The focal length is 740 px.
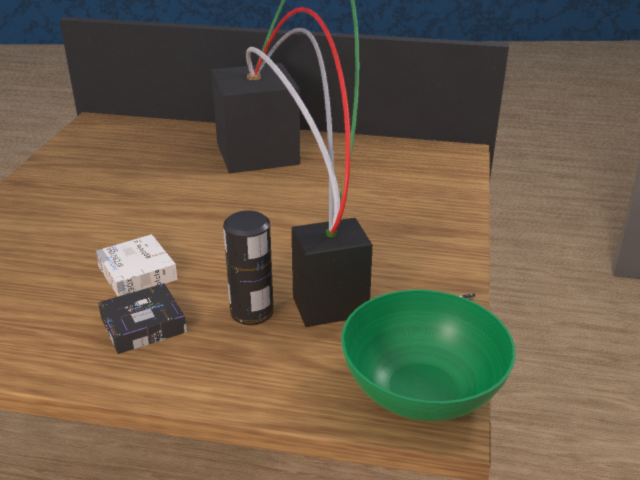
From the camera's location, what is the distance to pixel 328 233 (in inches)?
33.69

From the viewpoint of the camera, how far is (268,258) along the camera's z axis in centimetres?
85.1

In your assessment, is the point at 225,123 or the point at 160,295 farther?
the point at 225,123

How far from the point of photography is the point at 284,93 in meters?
1.173

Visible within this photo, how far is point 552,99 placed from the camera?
10.333 feet

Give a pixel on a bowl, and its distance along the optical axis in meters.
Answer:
(427, 353), 0.837 meters

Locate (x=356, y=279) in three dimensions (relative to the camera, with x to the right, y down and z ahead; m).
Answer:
(0.043, 0.046, 0.868)

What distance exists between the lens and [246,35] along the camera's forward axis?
129.3 cm

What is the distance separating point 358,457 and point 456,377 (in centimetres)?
14.4

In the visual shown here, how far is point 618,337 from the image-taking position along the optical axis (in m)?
1.836

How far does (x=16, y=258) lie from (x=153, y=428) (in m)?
0.374

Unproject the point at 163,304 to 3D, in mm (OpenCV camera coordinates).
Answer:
(-186, 77, 883)

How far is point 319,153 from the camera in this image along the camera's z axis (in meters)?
1.287

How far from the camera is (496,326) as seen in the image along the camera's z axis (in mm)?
795

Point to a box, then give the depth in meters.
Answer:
(136, 265), 0.951 meters

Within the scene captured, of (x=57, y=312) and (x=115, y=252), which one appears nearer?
(x=57, y=312)

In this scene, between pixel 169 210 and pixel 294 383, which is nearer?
pixel 294 383

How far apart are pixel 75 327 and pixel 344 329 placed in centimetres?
33.6

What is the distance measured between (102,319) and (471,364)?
1.433 ft
